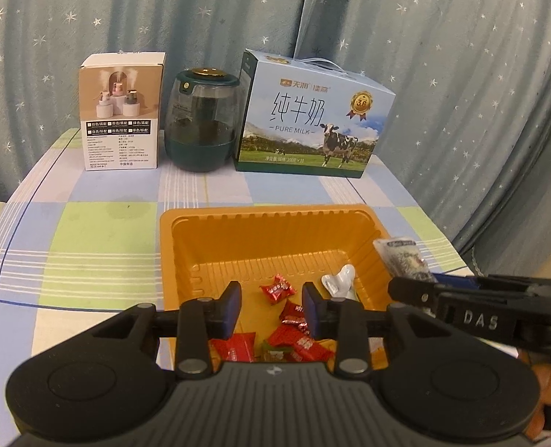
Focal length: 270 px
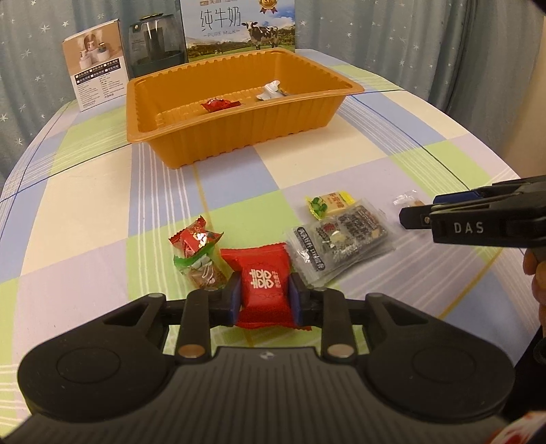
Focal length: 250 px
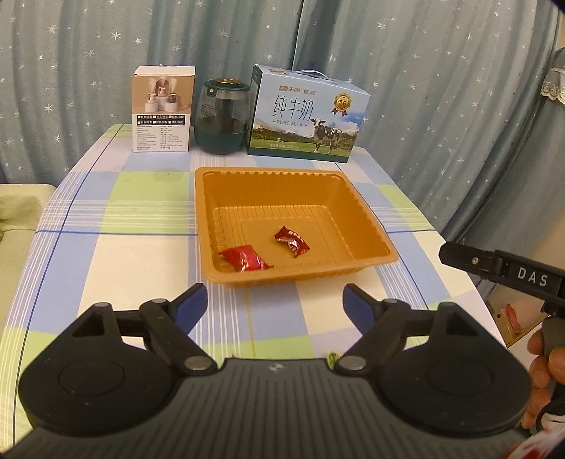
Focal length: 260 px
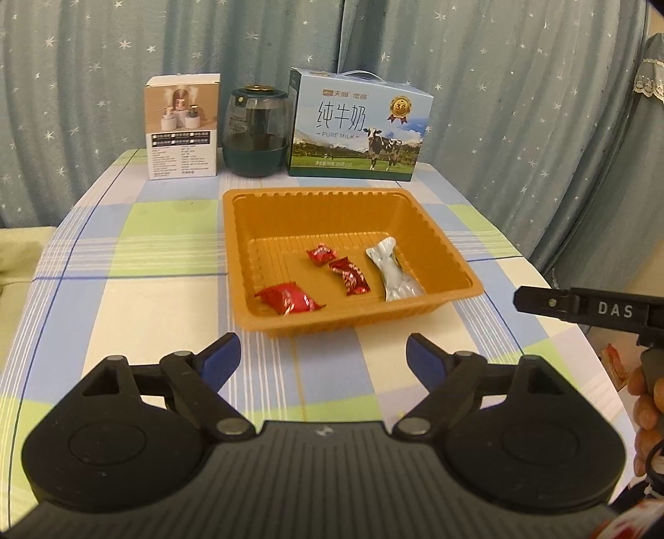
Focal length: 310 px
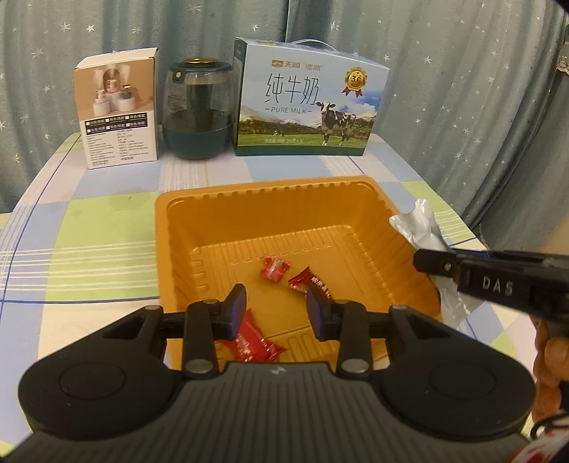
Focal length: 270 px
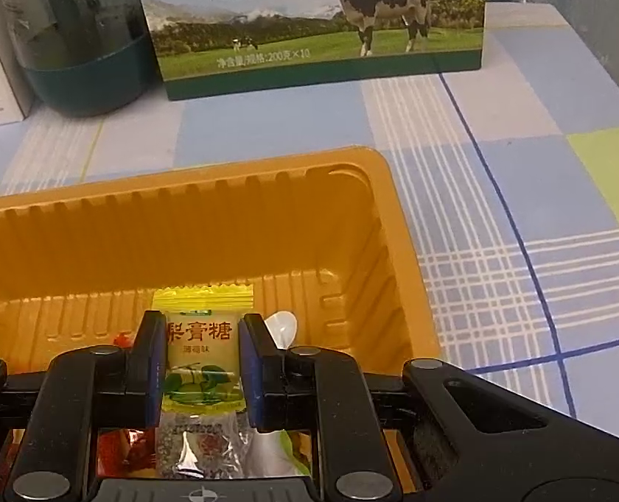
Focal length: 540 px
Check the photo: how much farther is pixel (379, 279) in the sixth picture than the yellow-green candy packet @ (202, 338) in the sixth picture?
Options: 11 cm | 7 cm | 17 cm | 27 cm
11 cm
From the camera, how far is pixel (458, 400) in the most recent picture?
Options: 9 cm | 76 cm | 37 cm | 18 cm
9 cm
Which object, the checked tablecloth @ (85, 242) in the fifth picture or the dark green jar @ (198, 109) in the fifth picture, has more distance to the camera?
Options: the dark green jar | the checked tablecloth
the dark green jar
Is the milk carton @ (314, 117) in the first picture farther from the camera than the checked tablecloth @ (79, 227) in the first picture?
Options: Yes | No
Yes
